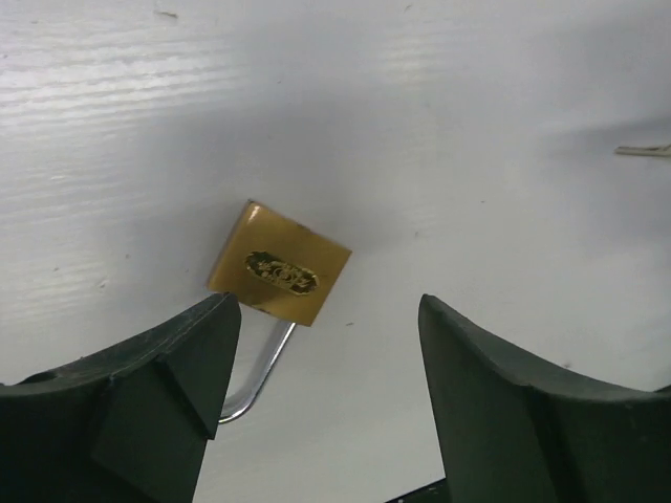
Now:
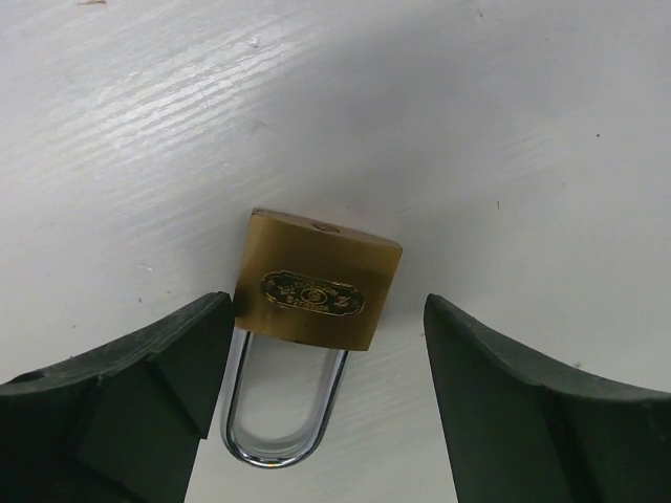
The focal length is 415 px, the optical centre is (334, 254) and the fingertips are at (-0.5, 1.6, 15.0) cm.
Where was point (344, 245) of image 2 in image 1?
[314, 240]
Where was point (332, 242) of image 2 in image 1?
[306, 236]
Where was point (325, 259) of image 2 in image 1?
[298, 248]
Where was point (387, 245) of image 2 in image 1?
[343, 247]
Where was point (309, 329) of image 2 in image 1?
[273, 301]
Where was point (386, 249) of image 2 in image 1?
[342, 250]
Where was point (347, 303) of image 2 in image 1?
[306, 285]
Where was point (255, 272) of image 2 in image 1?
[241, 248]
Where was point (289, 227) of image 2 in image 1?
[276, 218]
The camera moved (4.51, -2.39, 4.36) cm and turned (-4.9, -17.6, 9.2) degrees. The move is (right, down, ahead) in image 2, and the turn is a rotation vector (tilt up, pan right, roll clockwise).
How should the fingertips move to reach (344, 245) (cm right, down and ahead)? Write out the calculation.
Same point in image 1: (314, 240)
Lens distortion: small
Without the rotation = (314, 240) rotated by (4.9, 17.6, -9.2) degrees = (439, 196)
Disparity in x = 439 - 344 = 95 px
Pixels from centre = 439 - 334 = 105 px
Depth = (focal length × move right - pixels from centre × move ahead) / disparity = (415 × 4.51 - 105 × 4.36) / 95 = (1871.65 - 457.8) / 95 = 1413.85 / 95 = 14.9 cm
Right of the camera = (x - centre x) × depth / focal length = (344 - 334) × 14.9 / 415 = 0.4 cm
Down from the camera = (y - centre y) × depth / focal length = (245 - 254) × 14.9 / 415 = -0.3 cm
Offset = (right, down, depth) - fingertips = (0.4, -0.3, 14.9) - (-0.5, 1.6, 15.0) = (0.9, -1.9, -0.1) cm
If I closed now, would that point be between the fingertips? maybe
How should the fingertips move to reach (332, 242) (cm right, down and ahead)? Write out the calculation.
Same point in image 1: (306, 236)
Lens distortion: small
Without the rotation = (306, 236) rotated by (4.9, 17.6, -9.2) degrees = (430, 194)
Disparity in x = 430 - 332 = 98 px
Pixels from centre = 430 - 334 = 96 px
Depth = (focal length × move right - pixels from centre × move ahead) / disparity = (415 × 4.51 - 96 × 4.36) / 98 = (1871.65 - 418.56) / 98 = 1453.09 / 98 = 14.8 cm
Right of the camera = (x - centre x) × depth / focal length = (332 - 334) × 14.8 / 415 = -0.1 cm
Down from the camera = (y - centre y) × depth / focal length = (242 - 254) × 14.8 / 415 = -0.4 cm
Offset = (right, down, depth) - fingertips = (-0.1, -0.4, 14.8) - (-0.5, 1.6, 15.0) = (0.4, -2.0, -0.2) cm
If I closed now, would that point be between the fingertips? no
